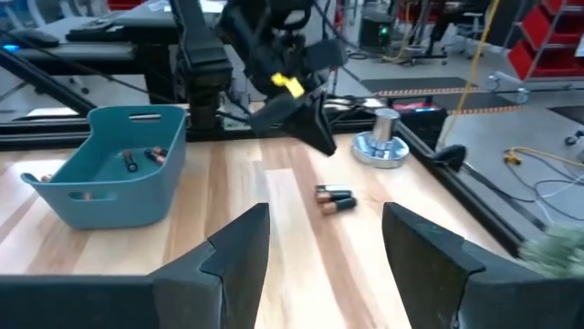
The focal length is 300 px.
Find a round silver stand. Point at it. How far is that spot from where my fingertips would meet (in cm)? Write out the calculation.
Where the fingertips would meet: pixel (325, 216), depth ~ 10.9 cm
Round silver stand: pixel (380, 149), depth ~ 50.8 cm
Forward = object depth - fingertip depth = 50.8 - 10.9 = 39.9 cm
Right of the fingertips ~ 13.3 cm
Down from the fingertips ~ -4.7 cm
Straight-line distance = sqrt(forward**2 + right**2 + down**2) = sqrt(39.9**2 + 13.3**2 + (-4.7)**2) = 42.3 cm
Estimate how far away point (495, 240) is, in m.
0.37
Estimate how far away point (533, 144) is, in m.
2.50
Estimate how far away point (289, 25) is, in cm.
31.6
